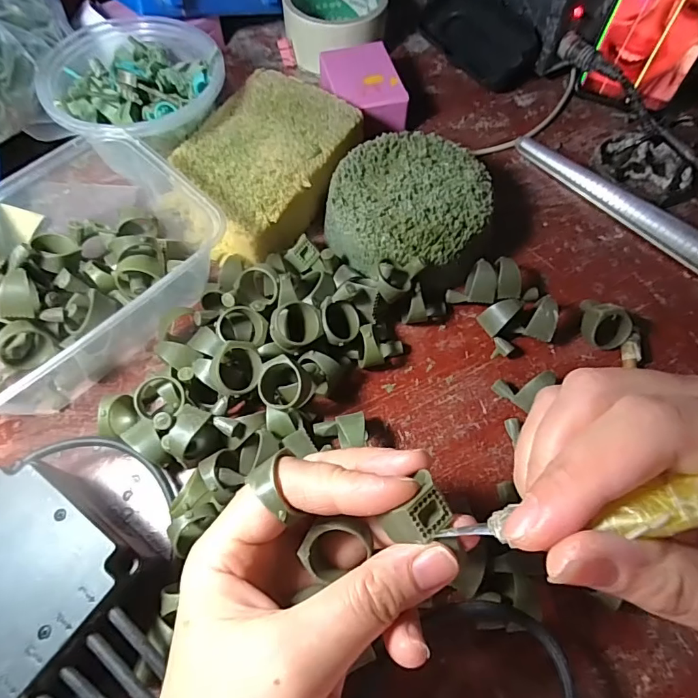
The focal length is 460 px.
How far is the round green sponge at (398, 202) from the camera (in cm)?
30.0
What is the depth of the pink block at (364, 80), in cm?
36.1
